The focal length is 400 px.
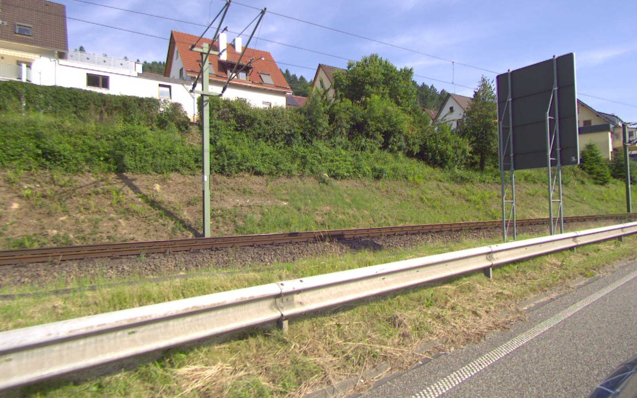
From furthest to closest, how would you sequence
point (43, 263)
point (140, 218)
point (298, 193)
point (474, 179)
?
point (474, 179)
point (298, 193)
point (140, 218)
point (43, 263)

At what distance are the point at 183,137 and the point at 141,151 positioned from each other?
3.19m

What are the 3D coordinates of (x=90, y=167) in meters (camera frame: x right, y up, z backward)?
(-10.39, 1.38, -17.32)

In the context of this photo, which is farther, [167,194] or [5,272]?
[167,194]

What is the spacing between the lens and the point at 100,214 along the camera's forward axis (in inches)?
597

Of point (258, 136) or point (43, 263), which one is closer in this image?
point (43, 263)

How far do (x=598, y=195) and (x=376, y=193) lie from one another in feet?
92.1

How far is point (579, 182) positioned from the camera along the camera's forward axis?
1622 inches

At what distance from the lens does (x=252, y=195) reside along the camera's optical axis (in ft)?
65.2

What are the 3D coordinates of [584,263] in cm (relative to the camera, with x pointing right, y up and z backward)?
(497, -117, -781)

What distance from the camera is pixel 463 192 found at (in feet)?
98.5

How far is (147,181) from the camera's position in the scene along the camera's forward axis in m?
18.1

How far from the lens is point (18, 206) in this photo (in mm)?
14185

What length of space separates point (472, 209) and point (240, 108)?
1660 centimetres

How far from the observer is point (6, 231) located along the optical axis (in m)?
12.9

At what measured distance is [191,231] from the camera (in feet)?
51.7

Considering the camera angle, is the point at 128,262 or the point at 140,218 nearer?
the point at 128,262

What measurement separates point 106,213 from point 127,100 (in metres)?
8.21

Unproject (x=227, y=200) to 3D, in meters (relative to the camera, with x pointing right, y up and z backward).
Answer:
(-4.35, -0.09, -18.50)

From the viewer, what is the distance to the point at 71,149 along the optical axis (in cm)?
1740

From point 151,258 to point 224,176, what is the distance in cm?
1167

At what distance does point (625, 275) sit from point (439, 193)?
20193 mm

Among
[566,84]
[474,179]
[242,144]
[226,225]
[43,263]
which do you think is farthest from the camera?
[474,179]
